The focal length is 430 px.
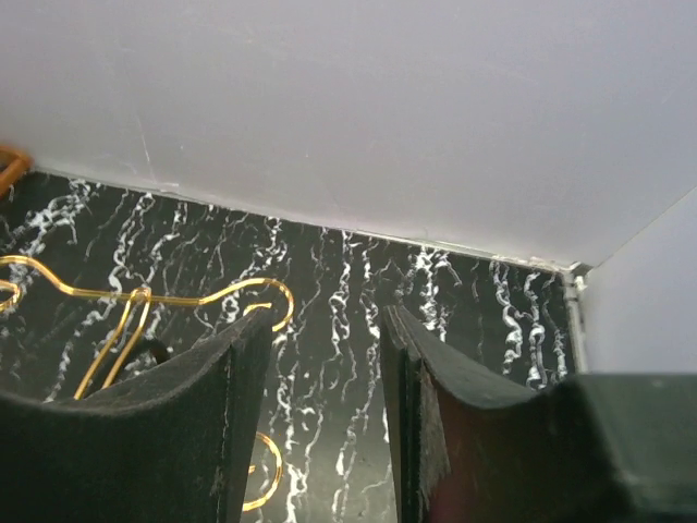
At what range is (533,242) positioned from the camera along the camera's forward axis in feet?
2.416

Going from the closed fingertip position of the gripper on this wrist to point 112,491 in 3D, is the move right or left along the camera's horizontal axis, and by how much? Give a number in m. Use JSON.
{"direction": "left", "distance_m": 0.021}

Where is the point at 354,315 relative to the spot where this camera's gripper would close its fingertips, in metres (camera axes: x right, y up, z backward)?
(0.016, -0.059, -0.500)

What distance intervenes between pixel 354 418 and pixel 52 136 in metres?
0.634

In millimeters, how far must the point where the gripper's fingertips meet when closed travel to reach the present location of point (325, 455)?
449

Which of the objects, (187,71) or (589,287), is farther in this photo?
(589,287)

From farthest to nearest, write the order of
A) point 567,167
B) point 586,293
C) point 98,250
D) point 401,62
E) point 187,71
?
point 586,293
point 98,250
point 567,167
point 187,71
point 401,62

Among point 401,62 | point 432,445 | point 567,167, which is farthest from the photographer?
point 567,167

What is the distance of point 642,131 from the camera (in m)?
0.539

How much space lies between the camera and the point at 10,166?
2.241 ft

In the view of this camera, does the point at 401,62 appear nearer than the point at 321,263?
Yes

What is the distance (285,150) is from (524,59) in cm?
33.8

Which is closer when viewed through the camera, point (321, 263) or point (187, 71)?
point (187, 71)

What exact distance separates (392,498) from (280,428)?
0.163 metres

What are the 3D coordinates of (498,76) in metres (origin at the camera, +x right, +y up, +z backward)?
(0.178, 0.226, -0.509)

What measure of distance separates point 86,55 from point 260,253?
13.77 inches

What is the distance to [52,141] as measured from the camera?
0.678 m

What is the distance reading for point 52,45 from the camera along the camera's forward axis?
21.46 inches

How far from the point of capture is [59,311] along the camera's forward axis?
58.5 cm

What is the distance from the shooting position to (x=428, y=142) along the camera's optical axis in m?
0.597

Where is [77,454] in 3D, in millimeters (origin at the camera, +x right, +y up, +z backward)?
(-29, -20, -45)

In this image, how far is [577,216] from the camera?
26.51 inches

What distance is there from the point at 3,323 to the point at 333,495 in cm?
48.9

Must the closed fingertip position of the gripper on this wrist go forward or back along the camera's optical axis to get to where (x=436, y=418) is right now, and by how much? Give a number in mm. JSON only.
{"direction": "back", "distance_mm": 70}

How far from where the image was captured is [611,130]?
0.543 metres

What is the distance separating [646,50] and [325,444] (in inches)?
23.15

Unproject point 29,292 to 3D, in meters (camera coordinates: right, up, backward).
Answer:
(-0.447, -0.038, -0.593)
